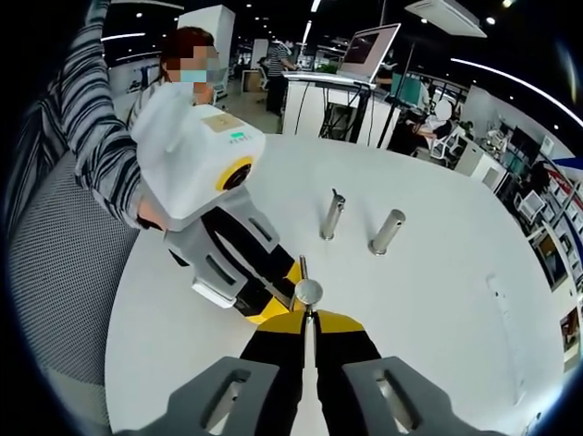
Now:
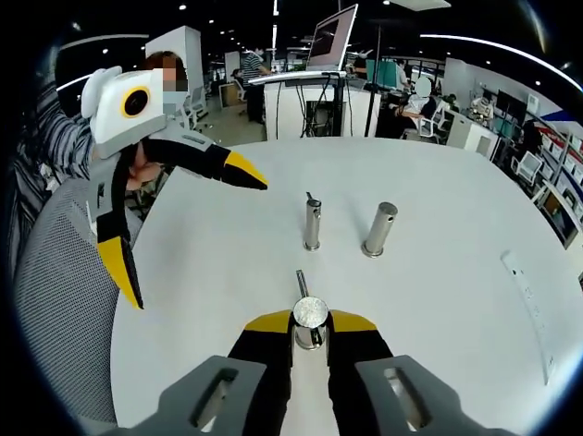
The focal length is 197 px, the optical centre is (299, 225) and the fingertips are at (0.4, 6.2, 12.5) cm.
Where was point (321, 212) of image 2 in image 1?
[344, 208]
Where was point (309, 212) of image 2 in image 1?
[333, 206]
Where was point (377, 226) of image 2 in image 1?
[386, 228]
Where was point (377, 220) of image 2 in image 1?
[387, 223]
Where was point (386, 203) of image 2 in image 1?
[397, 211]
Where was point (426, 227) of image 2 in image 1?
[425, 239]
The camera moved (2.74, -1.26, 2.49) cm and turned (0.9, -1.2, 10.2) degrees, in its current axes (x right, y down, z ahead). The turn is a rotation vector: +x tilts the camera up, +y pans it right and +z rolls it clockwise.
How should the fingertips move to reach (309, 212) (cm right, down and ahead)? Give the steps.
Same point in image 1: (333, 206)
Lens distortion: small
Corrected for the turn = (333, 206) rotated by (-0.9, 1.2, -10.2) degrees = (334, 203)
Disparity in x = 334 − 309 = 25 px
Pixels from centre = 334 − 299 = 35 px
Depth = (focal length × move right − pixels from centre × move ahead) ÷ disparity = (197 × 2.74 − 35 × 2.49) ÷ 25 = (539.78 − 87.15) ÷ 25 = 452.63 ÷ 25 = 18.1 cm
Right of the camera = (x − centre x) × depth ÷ focal length = (309 − 299) × 18.1 ÷ 197 = 0.9 cm
Down from the camera = (y − centre y) × depth ÷ focal length = (212 − 225) × 18.1 ÷ 197 = -1.2 cm
From the fingertips = (right, down, depth) − fingertips = (0.9, -1.2, 18.1) − (0.4, 6.2, 12.5) = (0.5, -7.4, 5.6) cm
Is that point where the fingertips would close? no
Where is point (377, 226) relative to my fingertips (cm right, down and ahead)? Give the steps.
Same point in image 1: (386, 228)
Lens distortion: too large to triangulate
Depth by eye ≈ 18.3 cm
Right of the camera ≈ 7.6 cm
Down from the camera ≈ 0.1 cm
From the fingertips = (right, down, depth) − fingertips = (7.6, 0.1, 18.3) − (0.4, 6.2, 12.5) = (7.2, -6.1, 5.8) cm
Is that point where the fingertips would close? no
